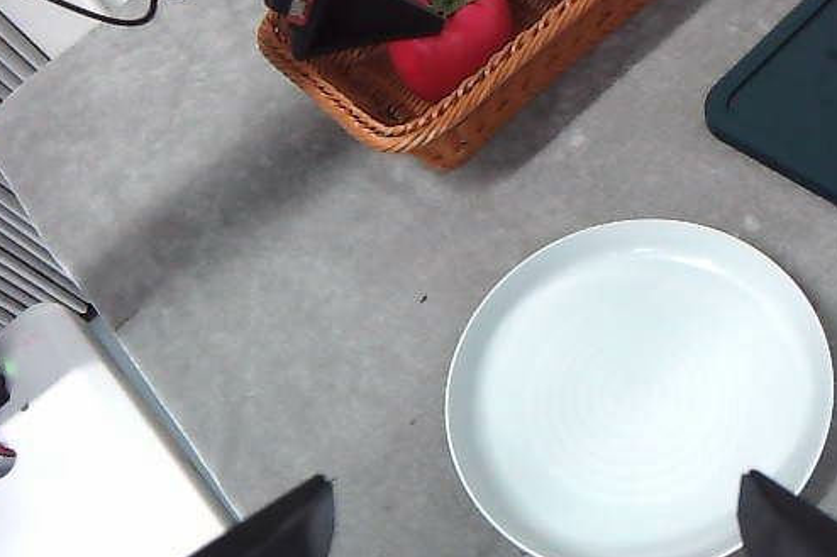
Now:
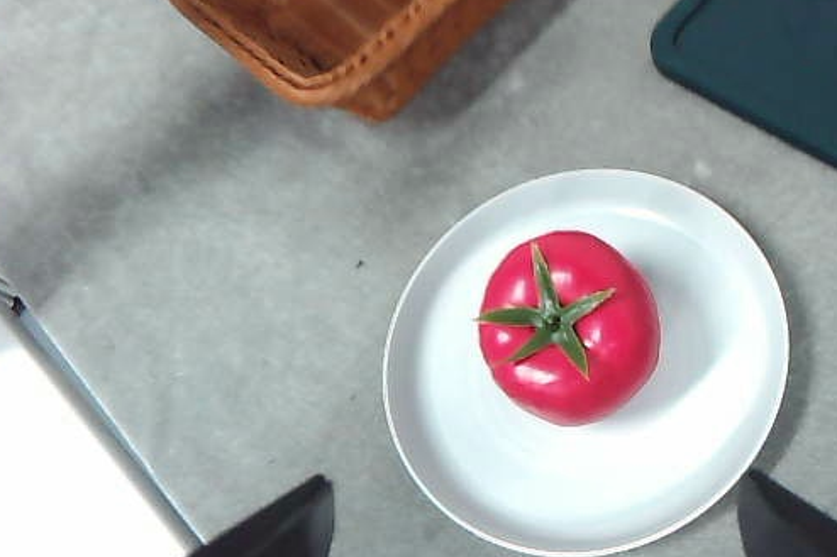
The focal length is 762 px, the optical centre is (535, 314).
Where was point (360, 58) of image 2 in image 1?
[438, 111]
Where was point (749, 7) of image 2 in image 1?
[798, 78]
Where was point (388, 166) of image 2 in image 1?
[454, 210]
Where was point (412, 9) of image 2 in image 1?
[488, 69]
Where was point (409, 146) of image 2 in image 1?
[475, 192]
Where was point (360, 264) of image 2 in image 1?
[424, 299]
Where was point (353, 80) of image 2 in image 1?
[430, 130]
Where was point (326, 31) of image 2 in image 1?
[401, 86]
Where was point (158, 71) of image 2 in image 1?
[243, 117]
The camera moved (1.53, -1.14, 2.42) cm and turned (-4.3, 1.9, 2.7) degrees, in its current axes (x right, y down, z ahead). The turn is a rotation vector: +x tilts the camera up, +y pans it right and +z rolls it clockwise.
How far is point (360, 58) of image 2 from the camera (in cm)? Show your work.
In image 1: (438, 111)
Lens distortion: small
With the camera's turn undone = (438, 111) rotated by (4.3, -1.9, -2.7) degrees = (399, 53)
Shift in x = 399 - 360 = 39 px
Pixels from centre = 399 - 535 = -136 px
Depth = (focal length * move right - pixels from centre * move ahead) / shift = (762 * 1.53 - (-136) * 2.42) / 39 = (1165.86 - (-329.12)) / 39 = 1494.98 / 39 = 38.3 cm
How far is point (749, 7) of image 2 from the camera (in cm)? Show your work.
In image 1: (798, 78)
Lens distortion: small
With the camera's turn undone = (798, 78) rotated by (4.3, -1.9, -2.7) degrees = (764, 5)
Shift in x = 764 - 749 = 15 px
Pixels from centre = 764 - 535 = 229 px
Depth = (focal length * move right - pixels from centre * move ahead) / shift = (762 * 1.53 - 229 * 2.42) / 15 = (1165.86 - 554.18) / 15 = 611.68 / 15 = 40.8 cm
